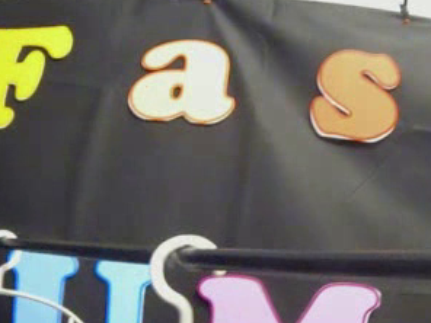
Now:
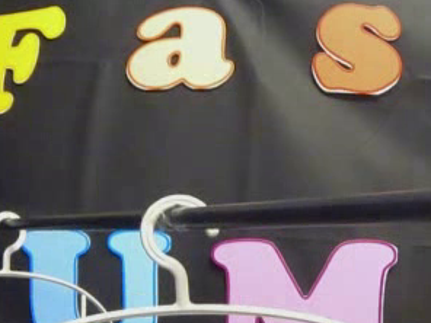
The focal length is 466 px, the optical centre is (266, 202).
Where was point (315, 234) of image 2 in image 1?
[301, 275]
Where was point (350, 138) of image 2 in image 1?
[342, 183]
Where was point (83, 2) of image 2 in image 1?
[91, 24]
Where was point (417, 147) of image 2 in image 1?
[406, 197]
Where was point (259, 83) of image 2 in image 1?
[258, 122]
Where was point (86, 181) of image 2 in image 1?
[79, 205]
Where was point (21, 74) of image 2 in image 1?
[23, 91]
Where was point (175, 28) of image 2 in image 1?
[180, 60]
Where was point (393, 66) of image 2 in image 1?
[389, 115]
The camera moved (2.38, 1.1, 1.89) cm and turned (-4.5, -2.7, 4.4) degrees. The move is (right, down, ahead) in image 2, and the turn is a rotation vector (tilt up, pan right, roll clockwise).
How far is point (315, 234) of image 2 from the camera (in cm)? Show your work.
Match in image 1: (301, 275)
Lens distortion: too large to triangulate
Estimated depth ≈ 85.6 cm
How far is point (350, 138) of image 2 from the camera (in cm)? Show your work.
Match in image 1: (342, 183)
Lens distortion: too large to triangulate
Estimated depth ≈ 90.8 cm
